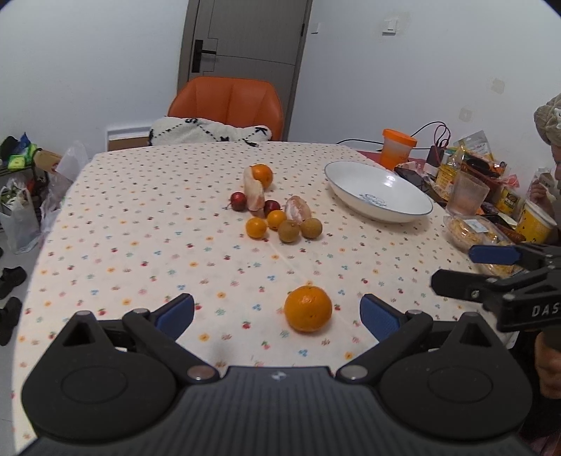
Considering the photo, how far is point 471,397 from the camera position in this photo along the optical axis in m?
0.040

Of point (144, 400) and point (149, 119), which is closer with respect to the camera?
point (144, 400)

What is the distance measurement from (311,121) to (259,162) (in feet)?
4.529

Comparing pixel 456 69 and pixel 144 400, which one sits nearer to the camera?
pixel 144 400

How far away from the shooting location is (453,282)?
0.146 m

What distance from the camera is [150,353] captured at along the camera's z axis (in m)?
0.069

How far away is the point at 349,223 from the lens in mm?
381

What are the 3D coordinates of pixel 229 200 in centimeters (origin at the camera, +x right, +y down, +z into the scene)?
(-7.3, -5.1, 38.1)

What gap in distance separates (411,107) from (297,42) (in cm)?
112.6

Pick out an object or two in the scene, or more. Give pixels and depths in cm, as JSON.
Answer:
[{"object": "counter", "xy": [140, 210], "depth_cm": 32.4}, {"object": "lone orange", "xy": [308, 308], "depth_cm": 20.2}, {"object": "empty white plate", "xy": [379, 193], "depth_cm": 48.4}]

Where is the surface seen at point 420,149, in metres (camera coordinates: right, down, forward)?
(0.640, -0.384, 1.014)

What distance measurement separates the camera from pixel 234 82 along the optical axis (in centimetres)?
99.8

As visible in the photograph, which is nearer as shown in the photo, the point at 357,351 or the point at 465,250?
the point at 357,351

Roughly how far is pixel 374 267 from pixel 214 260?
0.188 metres

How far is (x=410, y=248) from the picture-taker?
354 millimetres

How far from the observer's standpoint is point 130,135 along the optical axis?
1436mm

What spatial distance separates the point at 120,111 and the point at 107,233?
159.2 centimetres

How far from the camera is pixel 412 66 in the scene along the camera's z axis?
0.924 metres
